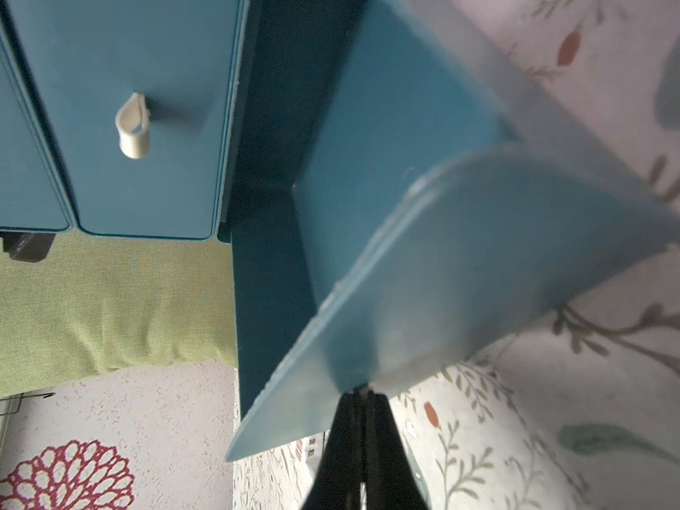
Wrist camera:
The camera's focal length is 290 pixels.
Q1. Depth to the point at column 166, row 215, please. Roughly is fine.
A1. Somewhere near 19 centimetres.

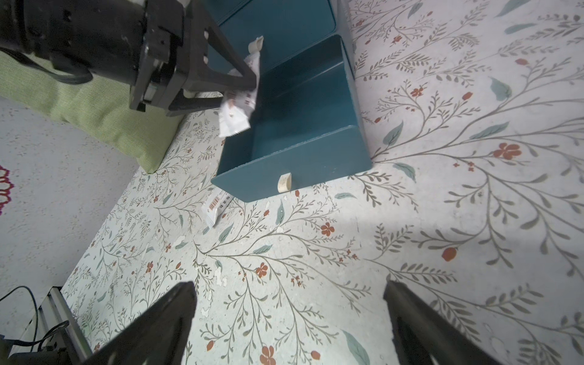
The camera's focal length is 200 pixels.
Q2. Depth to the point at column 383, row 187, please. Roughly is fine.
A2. Somewhere near 21 centimetres.

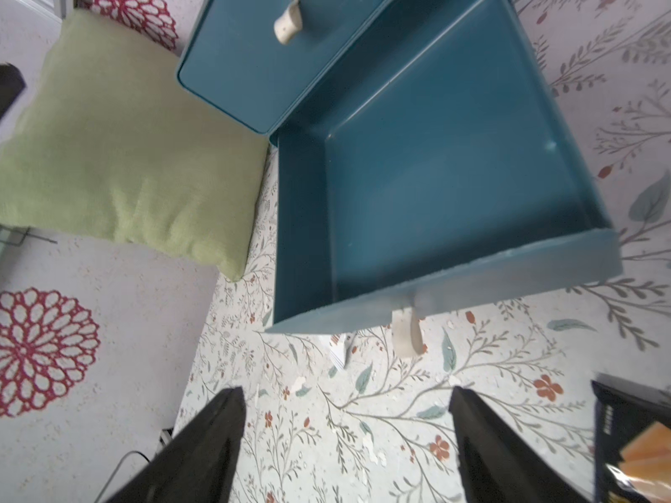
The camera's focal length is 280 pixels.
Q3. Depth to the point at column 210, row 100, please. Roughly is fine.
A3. Somewhere near 22 centimetres.

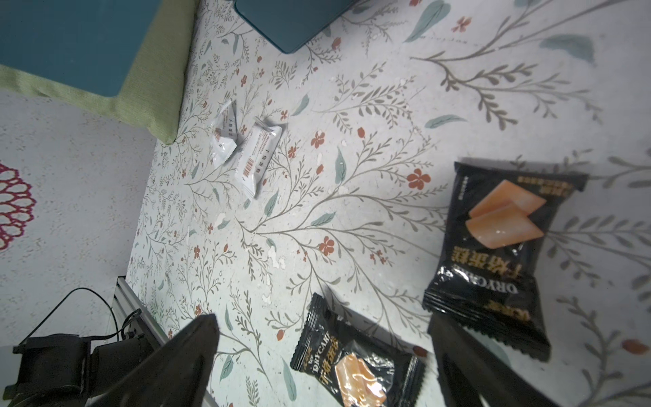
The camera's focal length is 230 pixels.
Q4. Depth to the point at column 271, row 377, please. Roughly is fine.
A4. Somewhere near 21 centimetres.

